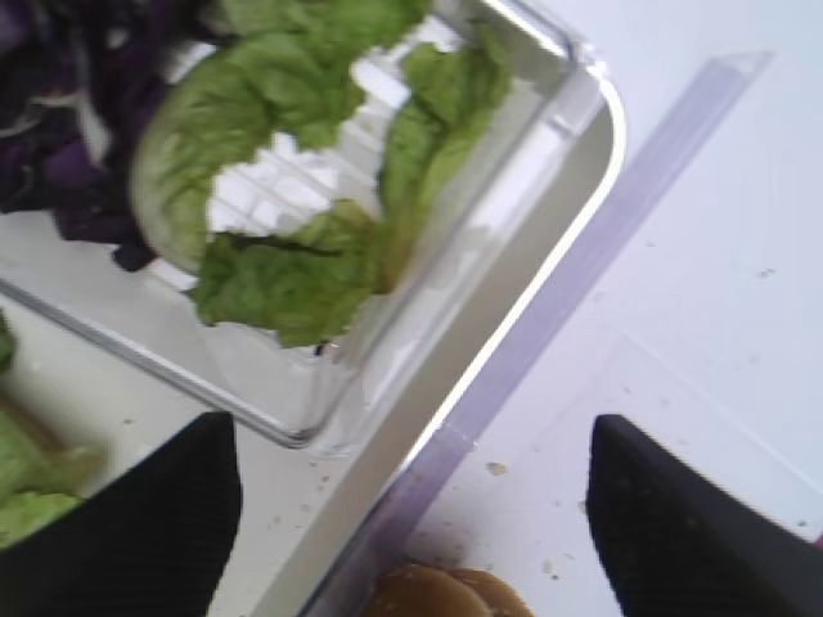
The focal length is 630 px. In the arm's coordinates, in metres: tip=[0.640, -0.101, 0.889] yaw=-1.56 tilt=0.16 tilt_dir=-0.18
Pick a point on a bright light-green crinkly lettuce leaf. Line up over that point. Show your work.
Bright light-green crinkly lettuce leaf: at (27, 513)
Where the gripper would land: (406, 359)
Offset right in the image ~ -0.117 m
Offset up in the image ~ -0.054 m
Image right, in the arm's axes = (cos(yaw), sin(yaw)) = (cos(-1.56), sin(-1.56)) = (0.011, -1.000)
Image up, in the arm's axes = (-sin(yaw), cos(yaw)) = (1.000, 0.011)
Move = offset right * image right + offset up * image up = -0.117 * (0.011, -1.000) + (-0.054) * (1.000, 0.011) = (-0.055, 0.116) m
New position = tip + move = (0.640, -0.101) + (-0.055, 0.116) = (0.585, 0.015) m
Length of the move = sqrt((-0.055)**2 + 0.116**2) = 0.128 m
Lined up already (within 0.02 m)? 0.128 >= 0.02, so no
